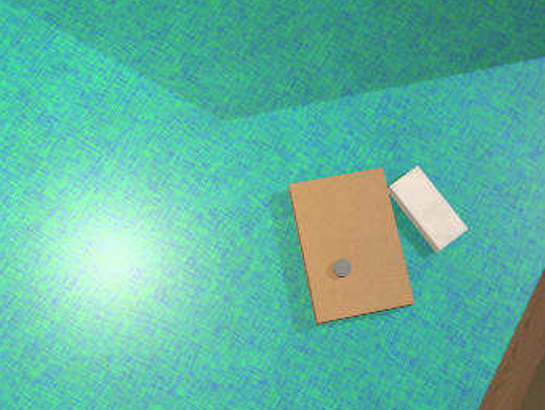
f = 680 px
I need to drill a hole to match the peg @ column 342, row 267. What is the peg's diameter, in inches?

~0.9 inches

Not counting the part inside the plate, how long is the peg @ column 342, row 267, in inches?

~0.3 inches

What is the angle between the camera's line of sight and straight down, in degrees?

~14 deg

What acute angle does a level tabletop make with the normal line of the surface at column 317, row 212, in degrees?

~90 deg

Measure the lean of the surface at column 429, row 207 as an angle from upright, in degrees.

~90 deg

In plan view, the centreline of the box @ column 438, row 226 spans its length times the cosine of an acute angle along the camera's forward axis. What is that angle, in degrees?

~40 deg

